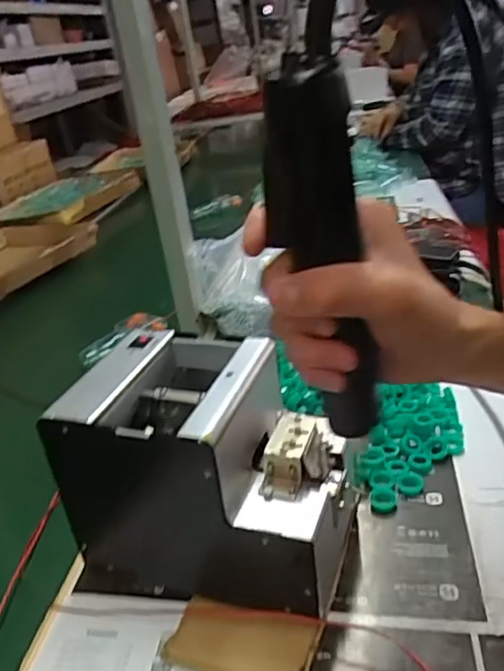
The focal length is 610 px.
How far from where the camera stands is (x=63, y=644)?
409 millimetres

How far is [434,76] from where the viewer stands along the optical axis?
5.407ft

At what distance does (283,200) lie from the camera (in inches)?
11.80

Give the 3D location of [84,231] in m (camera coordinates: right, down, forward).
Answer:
(-0.330, -0.204, 1.189)

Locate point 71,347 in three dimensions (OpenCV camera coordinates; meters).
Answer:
(-0.313, 0.021, 1.046)

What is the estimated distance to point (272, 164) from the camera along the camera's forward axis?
28.0 cm

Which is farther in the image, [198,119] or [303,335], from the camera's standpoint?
[198,119]

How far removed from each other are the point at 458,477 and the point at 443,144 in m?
1.395

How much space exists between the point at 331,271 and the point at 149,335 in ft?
0.714

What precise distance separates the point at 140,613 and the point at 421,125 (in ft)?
5.170

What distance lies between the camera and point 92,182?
1655 millimetres

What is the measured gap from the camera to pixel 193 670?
0.381m

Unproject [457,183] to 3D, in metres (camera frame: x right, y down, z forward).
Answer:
(0.579, -0.428, 1.717)

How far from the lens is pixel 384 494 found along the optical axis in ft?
1.652

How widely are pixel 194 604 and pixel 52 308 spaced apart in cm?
81.2

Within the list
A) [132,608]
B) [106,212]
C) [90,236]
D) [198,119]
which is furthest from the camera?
[198,119]

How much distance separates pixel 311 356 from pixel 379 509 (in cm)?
23.8

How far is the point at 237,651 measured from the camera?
384mm

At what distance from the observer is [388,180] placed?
4.533 ft

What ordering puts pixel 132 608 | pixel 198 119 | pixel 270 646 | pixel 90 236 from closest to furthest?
pixel 270 646
pixel 132 608
pixel 90 236
pixel 198 119

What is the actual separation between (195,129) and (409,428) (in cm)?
182.1

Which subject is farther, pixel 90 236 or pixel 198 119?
pixel 198 119

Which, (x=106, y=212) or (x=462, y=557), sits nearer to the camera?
(x=462, y=557)
